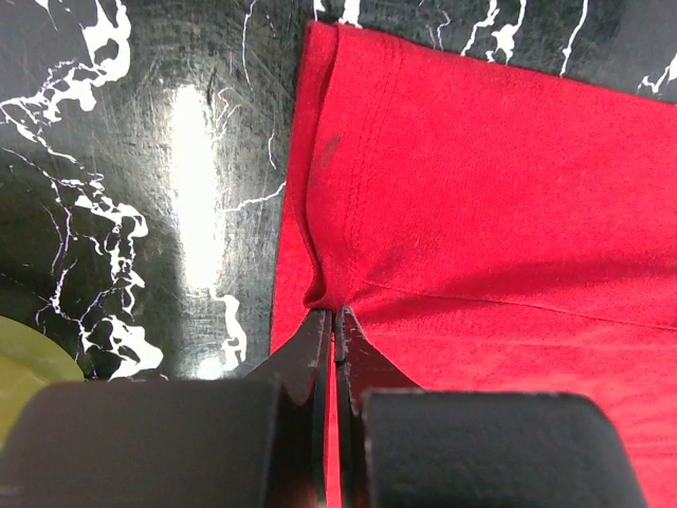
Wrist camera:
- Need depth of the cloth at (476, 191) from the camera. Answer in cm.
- 18.9 cm
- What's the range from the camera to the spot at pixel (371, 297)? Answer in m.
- 0.202 m
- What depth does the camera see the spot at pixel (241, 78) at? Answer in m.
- 0.163 m
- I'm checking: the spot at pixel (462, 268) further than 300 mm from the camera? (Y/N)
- N
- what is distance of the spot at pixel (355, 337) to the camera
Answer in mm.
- 105 mm
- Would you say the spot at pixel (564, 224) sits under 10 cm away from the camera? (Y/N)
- N
